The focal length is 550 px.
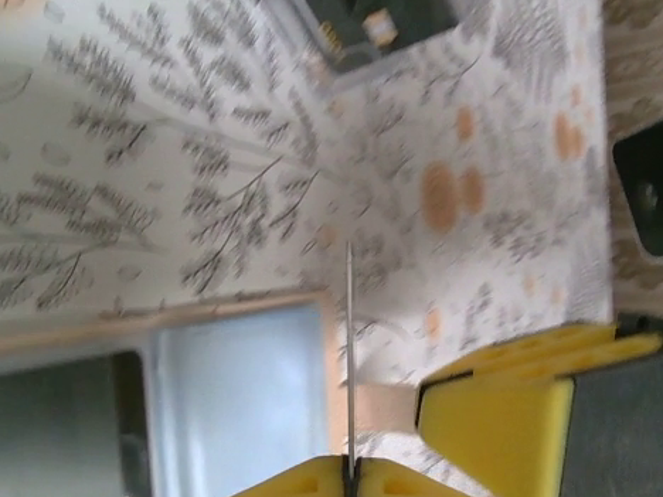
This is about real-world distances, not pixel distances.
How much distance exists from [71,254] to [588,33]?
1.737ft

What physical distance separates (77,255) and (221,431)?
0.225 ft

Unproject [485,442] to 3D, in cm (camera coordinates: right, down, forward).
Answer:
(3.8, 4.8, 13.2)

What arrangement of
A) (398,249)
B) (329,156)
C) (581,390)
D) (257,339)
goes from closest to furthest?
(581,390) < (257,339) < (329,156) < (398,249)

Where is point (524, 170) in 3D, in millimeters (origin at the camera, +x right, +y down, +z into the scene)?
(137, -55, 392)

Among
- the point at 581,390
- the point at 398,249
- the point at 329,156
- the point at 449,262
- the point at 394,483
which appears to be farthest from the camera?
the point at 449,262

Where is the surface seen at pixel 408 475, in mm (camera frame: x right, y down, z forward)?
(11, 34, 79)

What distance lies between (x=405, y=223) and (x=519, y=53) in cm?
19.5

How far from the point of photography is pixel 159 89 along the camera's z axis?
17.0 cm

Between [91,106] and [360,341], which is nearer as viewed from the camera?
[91,106]

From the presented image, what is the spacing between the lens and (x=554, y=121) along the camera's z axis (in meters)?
0.445

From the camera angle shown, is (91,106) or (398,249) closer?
(91,106)

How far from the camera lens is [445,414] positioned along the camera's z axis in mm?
141

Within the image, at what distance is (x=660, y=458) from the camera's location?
0.390ft

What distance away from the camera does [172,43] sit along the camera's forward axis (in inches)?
6.87

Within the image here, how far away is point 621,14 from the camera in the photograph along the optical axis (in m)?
0.607

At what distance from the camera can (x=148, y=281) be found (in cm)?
16.4

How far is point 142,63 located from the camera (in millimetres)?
166

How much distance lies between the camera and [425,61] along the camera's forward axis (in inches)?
11.48

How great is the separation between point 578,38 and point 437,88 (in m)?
0.279

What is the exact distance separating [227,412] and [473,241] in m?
0.203

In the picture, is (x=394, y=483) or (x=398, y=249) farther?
(x=398, y=249)

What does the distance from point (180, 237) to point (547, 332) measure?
12.1cm
